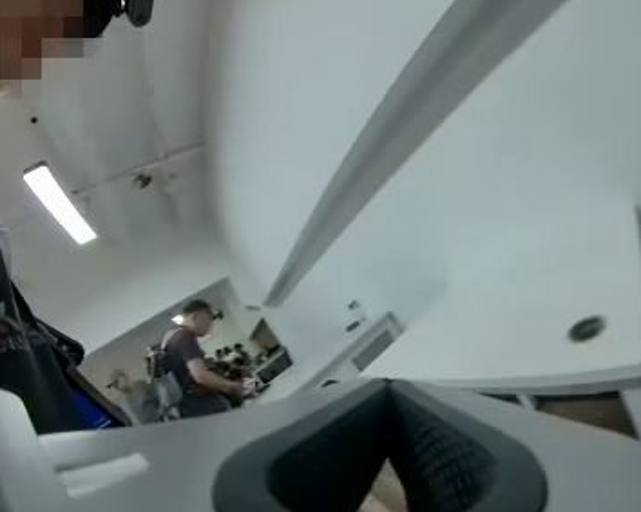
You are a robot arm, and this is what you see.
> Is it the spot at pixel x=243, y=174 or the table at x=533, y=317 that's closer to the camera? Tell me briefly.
The table at x=533, y=317, it seems.
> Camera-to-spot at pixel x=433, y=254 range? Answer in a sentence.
It's about 111.9 centimetres away.
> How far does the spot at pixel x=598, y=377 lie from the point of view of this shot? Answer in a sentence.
That's 21.1 centimetres.
